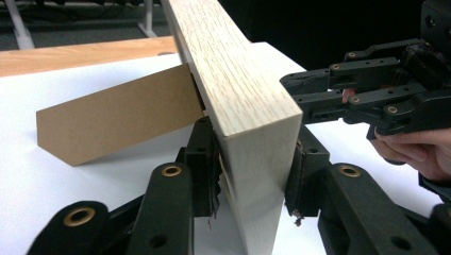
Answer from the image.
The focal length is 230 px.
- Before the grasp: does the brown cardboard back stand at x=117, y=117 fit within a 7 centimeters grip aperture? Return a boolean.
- true
